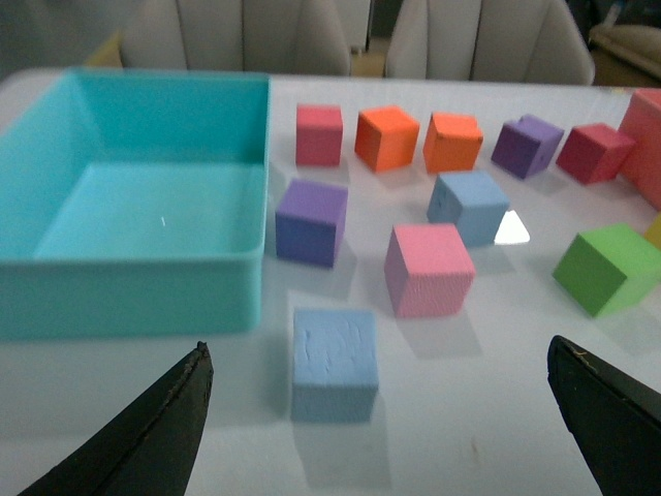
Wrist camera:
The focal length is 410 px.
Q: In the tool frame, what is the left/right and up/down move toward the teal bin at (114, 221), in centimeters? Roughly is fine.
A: left 24, down 12
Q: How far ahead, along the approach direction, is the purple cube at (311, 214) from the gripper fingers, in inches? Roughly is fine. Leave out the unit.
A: 11
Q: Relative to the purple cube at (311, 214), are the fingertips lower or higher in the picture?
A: Lower
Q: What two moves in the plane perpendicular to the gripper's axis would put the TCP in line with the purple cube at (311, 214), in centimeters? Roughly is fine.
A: left 3, down 9
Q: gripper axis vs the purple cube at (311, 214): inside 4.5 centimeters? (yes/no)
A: No
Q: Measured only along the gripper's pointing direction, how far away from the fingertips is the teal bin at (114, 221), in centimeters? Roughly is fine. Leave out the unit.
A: 33
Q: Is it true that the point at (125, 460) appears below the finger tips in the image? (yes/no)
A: Yes
